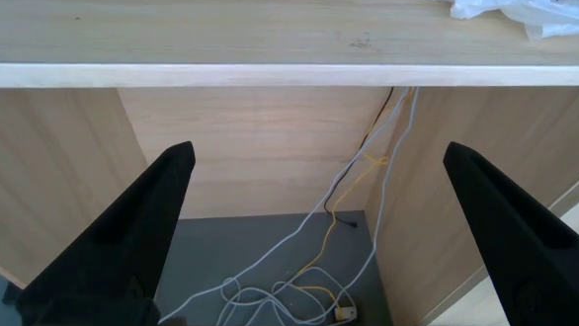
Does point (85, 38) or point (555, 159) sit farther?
point (555, 159)

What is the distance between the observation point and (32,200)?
19.09 inches

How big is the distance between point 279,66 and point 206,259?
0.983 m

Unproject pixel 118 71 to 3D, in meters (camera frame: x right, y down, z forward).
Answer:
(-0.122, -0.065, 0.230)

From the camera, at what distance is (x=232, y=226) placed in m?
1.169

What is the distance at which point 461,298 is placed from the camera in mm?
660

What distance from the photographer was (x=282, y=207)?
118.4cm

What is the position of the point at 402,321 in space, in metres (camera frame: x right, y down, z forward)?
(0.330, 0.464, 0.924)

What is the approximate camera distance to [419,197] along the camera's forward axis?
809 mm

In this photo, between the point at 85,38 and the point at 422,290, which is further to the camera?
the point at 422,290

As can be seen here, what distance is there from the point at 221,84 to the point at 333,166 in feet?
2.693

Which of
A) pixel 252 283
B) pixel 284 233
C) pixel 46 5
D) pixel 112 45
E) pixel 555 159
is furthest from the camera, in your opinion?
pixel 284 233

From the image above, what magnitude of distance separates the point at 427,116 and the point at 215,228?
2.623 ft

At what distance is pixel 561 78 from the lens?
0.868 feet

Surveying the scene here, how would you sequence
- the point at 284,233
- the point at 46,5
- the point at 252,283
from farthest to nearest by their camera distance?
1. the point at 284,233
2. the point at 252,283
3. the point at 46,5

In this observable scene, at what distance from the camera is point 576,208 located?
0.421 meters

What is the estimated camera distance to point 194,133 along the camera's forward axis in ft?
2.926

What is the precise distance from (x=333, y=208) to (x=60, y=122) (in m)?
0.888

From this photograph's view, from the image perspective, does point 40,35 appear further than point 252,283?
No

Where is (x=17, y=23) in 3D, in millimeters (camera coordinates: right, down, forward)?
(-212, -109, 255)

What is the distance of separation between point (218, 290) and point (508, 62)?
1.004 metres

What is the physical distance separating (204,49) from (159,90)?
0.598m

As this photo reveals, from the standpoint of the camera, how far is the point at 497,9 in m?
0.299
